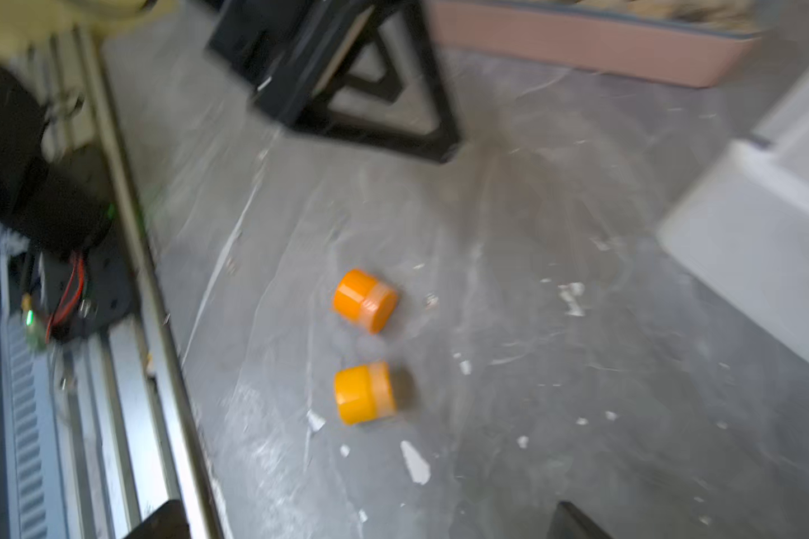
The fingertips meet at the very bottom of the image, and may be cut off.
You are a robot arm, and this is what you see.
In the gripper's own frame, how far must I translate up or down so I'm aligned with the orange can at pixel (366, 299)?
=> 2.3 centimetres down.
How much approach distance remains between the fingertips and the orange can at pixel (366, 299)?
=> Approx. 16.6 centimetres.
